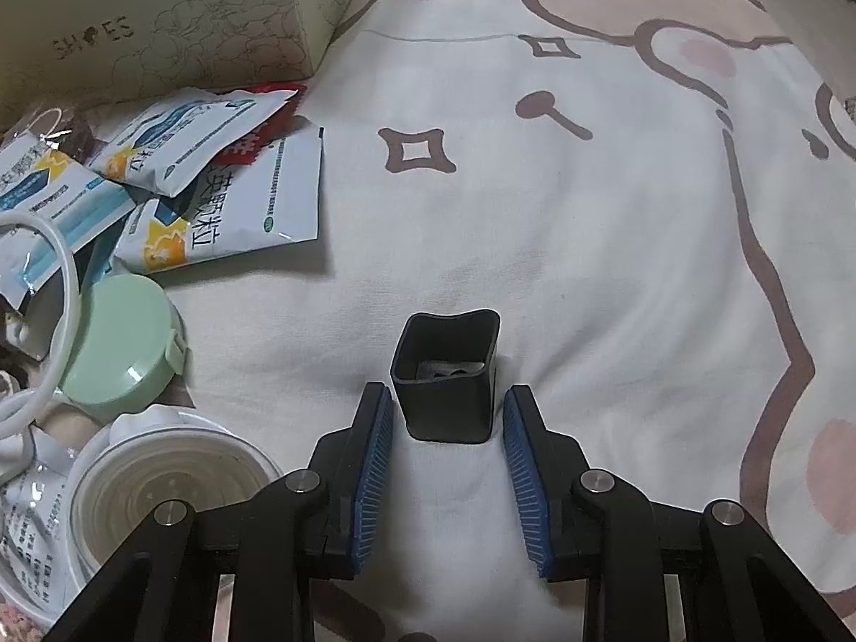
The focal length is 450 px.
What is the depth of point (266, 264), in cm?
13.6
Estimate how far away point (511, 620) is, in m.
0.091
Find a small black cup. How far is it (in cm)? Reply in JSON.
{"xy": [443, 363], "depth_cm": 11.0}
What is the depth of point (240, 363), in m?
0.121
